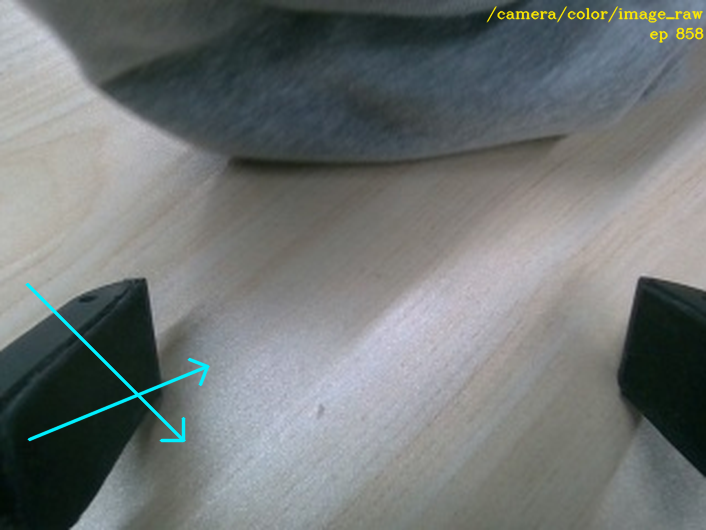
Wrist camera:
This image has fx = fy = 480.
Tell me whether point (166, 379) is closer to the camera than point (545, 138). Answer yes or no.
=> Yes
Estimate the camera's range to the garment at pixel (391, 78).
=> About 0.105 m
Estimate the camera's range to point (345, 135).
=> About 0.112 m
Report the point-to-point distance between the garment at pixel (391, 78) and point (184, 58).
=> About 0.043 m
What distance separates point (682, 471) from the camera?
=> About 0.092 m
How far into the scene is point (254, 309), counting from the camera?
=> About 0.105 m
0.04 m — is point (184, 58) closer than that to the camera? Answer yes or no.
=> No
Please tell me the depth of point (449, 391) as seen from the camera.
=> About 0.098 m
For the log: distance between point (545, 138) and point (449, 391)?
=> About 0.074 m
